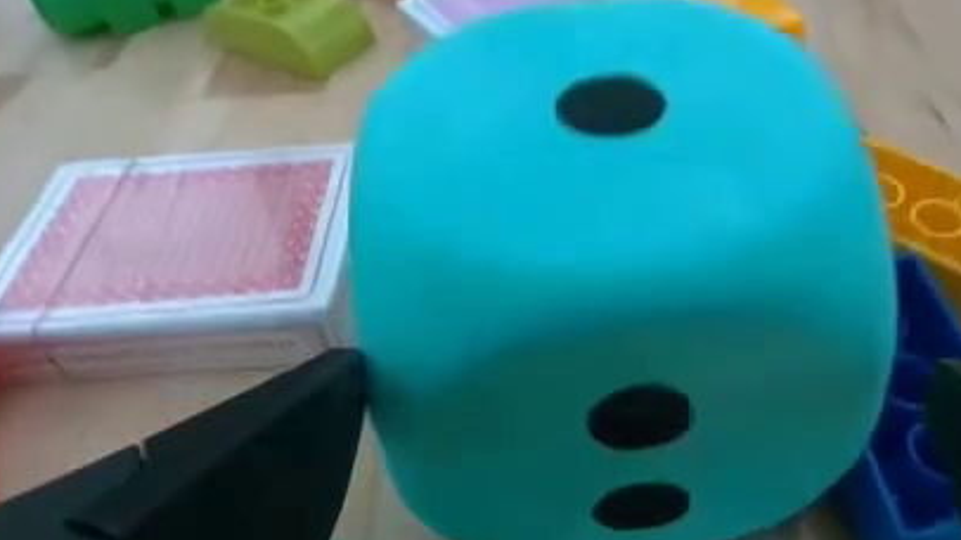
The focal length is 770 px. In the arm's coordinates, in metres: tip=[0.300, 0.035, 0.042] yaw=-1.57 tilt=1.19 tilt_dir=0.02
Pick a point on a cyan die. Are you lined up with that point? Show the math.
Cyan die: at (611, 275)
Spot straight below the gripper: (652, 387)
Offset right in the picture ≈ -0.005 m
Offset up in the picture ≈ -0.001 m
Picture right, in the arm's axes = (cos(yaw), sin(yaw)) = (cos(-1.57), sin(-1.57)) = (0.001, -1.000)
Picture up, in the arm's axes = (-sin(yaw), cos(yaw)) = (1.000, 0.001)
Move = offset right * picture right + offset up * picture up = -0.005 * (0.001, -1.000) + (-0.001) * (1.000, 0.001) = (-0.001, 0.005) m
Goal = tip + move = (0.300, 0.035) + (-0.001, 0.005) = (0.299, 0.040) m
Length of the move = sqrt((-0.001)^2 + 0.005^2) = 0.005 m
Lined up (within 0.02 m)? 0.005 < 0.02, so yes
